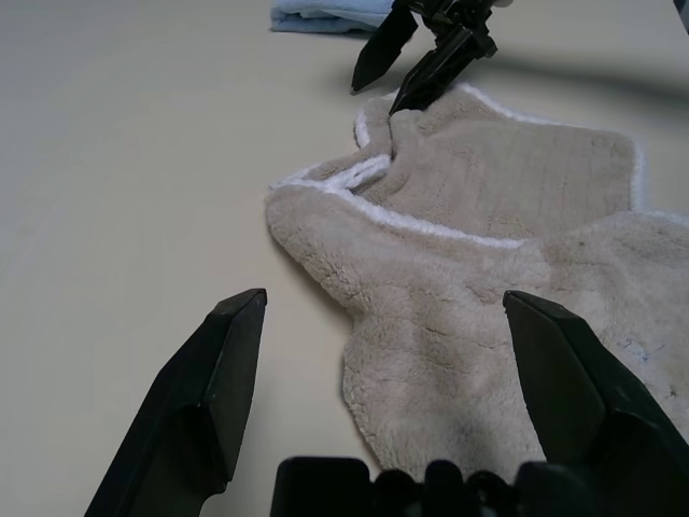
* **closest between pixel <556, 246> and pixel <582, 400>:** pixel <582, 400>
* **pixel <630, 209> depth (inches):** 9.5
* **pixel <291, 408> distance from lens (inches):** 6.6
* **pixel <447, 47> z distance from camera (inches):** 12.1
